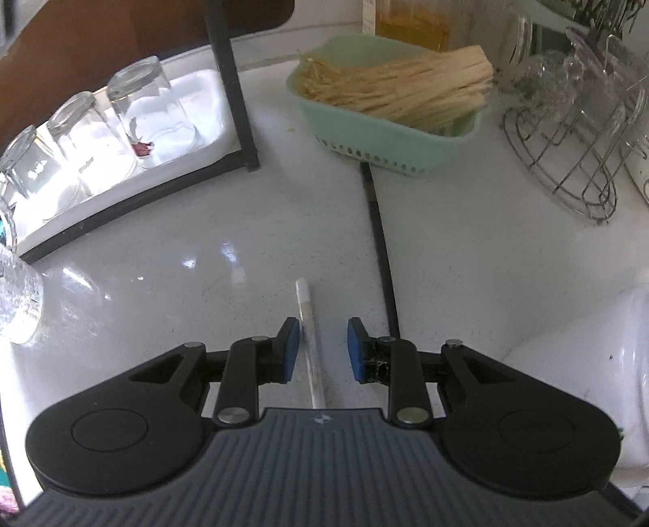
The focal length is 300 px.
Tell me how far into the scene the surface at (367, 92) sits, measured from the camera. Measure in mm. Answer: 193 mm
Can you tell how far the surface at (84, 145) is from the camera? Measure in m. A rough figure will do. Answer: 0.19 m
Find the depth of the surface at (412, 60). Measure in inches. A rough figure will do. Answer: 7 in
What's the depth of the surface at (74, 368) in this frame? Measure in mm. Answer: 158 mm
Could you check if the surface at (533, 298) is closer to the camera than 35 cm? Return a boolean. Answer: true
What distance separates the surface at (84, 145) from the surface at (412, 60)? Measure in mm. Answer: 281 mm
